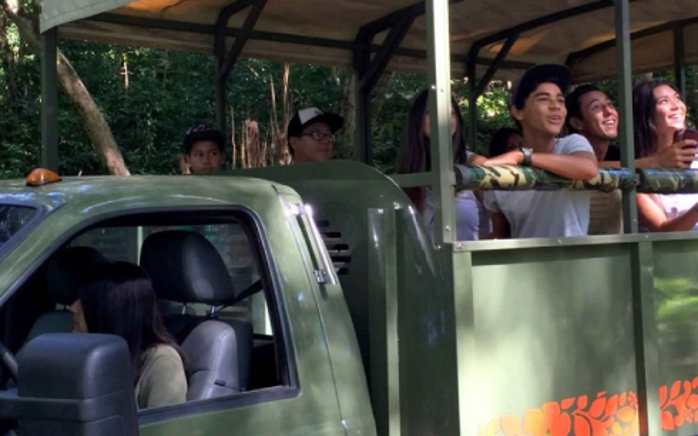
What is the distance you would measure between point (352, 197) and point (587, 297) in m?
0.83

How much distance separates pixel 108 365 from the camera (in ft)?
6.35

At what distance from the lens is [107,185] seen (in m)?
2.83

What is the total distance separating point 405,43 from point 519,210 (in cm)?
258

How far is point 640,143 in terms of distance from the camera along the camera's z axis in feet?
16.4

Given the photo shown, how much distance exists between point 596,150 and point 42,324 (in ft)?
9.91

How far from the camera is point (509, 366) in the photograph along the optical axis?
10.3ft

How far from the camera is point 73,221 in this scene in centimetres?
262

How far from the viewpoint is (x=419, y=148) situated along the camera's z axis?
4.22m

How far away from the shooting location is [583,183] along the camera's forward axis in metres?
3.59

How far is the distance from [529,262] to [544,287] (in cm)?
11

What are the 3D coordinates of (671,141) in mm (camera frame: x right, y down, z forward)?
(1469, -347, 4893)

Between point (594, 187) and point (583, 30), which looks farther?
point (583, 30)

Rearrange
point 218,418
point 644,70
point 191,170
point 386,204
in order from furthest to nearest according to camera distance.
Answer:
point 644,70 > point 191,170 > point 386,204 > point 218,418

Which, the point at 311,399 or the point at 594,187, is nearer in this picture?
the point at 311,399

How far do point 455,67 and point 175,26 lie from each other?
2224mm

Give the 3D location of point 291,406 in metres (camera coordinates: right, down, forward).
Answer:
(-0.15, 0.50, 2.85)

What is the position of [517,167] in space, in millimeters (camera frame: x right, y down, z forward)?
(528, -158, 3363)

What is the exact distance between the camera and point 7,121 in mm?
14006

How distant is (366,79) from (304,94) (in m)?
8.39

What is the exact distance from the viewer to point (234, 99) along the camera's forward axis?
1440 cm

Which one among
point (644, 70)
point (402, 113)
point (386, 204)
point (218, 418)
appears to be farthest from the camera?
point (402, 113)

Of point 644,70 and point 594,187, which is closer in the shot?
point 594,187
